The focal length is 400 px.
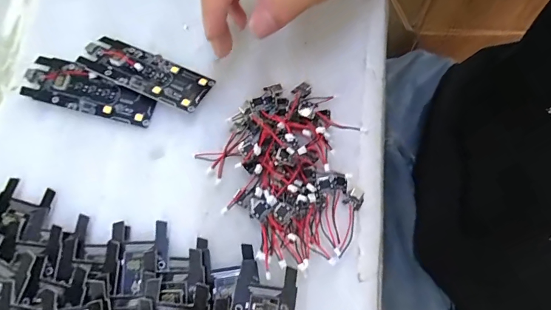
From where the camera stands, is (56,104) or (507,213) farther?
(507,213)

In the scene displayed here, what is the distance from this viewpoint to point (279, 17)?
250mm

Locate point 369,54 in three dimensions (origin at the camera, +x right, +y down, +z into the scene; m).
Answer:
(0.073, -0.078, 0.312)

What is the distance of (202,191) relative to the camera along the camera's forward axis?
27.7 cm

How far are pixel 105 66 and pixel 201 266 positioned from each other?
0.170 m

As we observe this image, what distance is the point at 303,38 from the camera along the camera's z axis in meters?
0.310

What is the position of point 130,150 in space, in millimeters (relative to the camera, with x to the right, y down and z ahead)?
(-106, -3, 287)

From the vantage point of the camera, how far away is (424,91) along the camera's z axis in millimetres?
502

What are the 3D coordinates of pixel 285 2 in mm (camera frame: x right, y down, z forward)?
(6, -94, 248)

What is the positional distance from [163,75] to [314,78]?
0.372ft

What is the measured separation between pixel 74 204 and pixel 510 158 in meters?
0.421

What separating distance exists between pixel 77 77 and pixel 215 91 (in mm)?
105

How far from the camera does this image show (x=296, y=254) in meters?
0.257

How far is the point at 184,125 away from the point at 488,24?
550 millimetres

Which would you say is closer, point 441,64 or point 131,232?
point 131,232

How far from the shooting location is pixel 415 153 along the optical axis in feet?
1.552

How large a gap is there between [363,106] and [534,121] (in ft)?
0.748

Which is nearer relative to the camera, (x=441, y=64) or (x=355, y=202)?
(x=355, y=202)

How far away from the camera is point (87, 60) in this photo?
11.83 inches

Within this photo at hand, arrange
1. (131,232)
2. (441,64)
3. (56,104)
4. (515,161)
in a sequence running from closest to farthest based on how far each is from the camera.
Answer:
(131,232)
(56,104)
(515,161)
(441,64)

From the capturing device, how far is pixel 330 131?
0.934 feet

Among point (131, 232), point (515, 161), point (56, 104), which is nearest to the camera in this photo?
point (131, 232)

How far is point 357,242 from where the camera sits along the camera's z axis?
0.866 ft
